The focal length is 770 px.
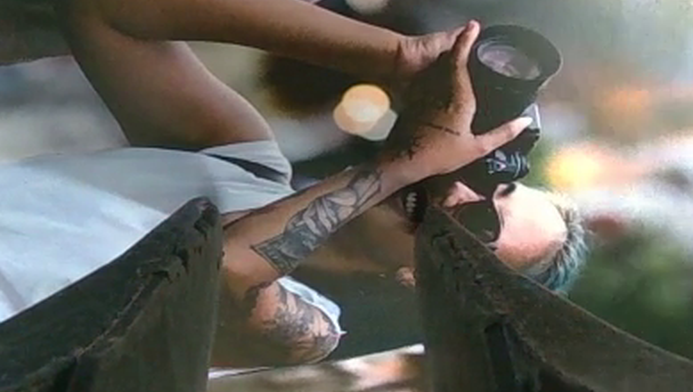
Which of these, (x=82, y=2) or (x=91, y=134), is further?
(x=91, y=134)

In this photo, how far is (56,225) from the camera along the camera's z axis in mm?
154

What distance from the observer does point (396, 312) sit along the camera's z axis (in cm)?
17.0

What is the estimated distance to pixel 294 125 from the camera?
0.441ft

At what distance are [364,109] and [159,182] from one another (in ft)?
0.14

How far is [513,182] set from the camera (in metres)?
0.14

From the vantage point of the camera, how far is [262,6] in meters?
0.12

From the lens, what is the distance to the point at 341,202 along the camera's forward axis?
5.78 inches

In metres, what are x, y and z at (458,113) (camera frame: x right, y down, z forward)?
(0.019, -0.014, 0.131)

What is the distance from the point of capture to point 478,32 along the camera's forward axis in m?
0.12

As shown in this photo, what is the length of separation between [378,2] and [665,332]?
0.328ft

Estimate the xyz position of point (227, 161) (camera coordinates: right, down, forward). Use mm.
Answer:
(-22, -7, 140)

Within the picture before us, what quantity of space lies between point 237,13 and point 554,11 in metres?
0.05

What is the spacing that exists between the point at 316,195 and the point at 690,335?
3.45 inches

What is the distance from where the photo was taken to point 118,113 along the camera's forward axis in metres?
0.13

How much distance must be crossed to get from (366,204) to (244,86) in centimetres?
3.4

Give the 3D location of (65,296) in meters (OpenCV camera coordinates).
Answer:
(-0.035, 0.012, 0.097)

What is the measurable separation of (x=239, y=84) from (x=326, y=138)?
0.061 feet

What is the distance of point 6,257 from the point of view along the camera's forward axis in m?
0.16
